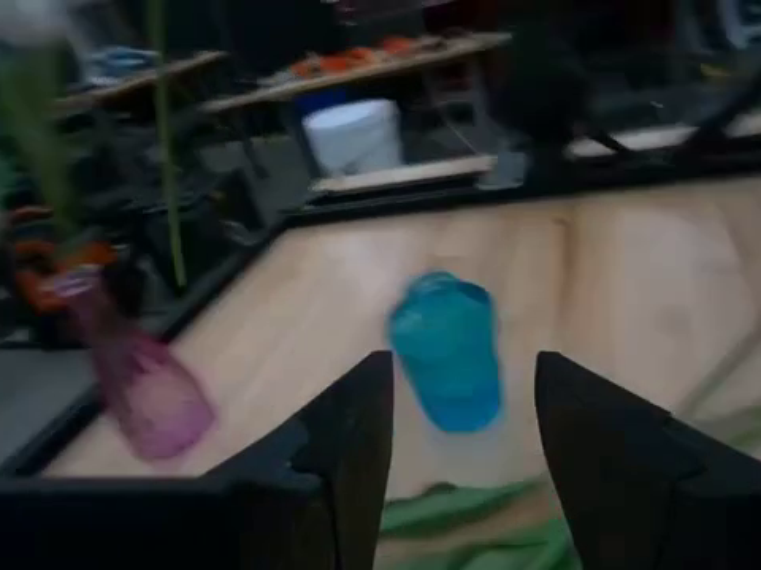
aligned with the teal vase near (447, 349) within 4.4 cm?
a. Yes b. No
b

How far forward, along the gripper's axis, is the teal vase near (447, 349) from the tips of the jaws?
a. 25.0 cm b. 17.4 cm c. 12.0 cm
b

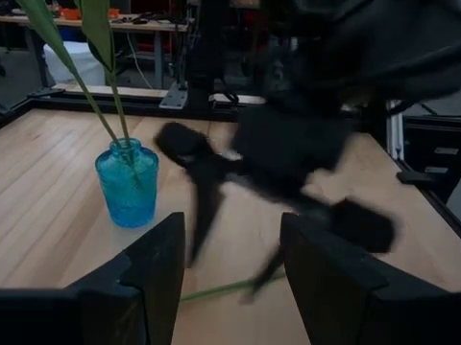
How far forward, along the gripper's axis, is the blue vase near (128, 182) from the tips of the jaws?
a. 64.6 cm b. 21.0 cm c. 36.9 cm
b

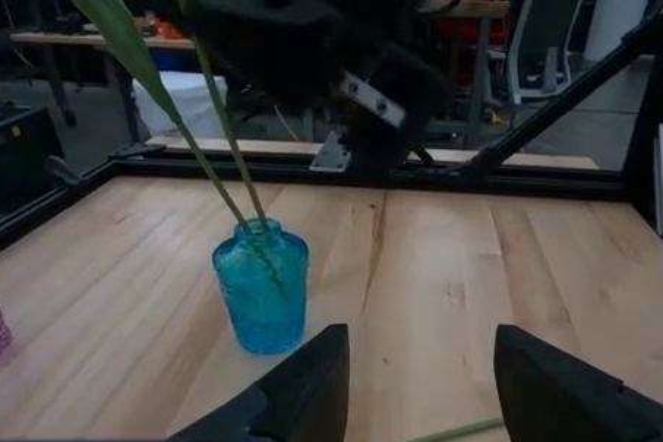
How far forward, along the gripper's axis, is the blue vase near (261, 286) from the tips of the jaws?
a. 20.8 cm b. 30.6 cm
a

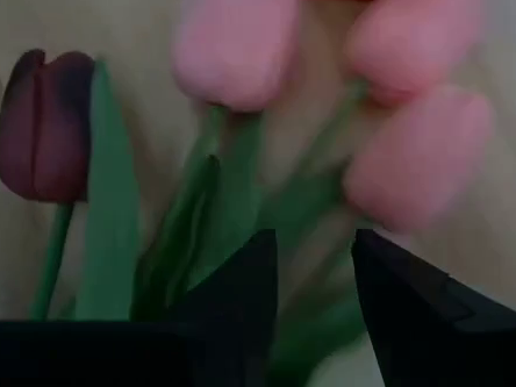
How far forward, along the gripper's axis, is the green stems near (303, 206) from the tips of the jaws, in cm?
1.9 cm

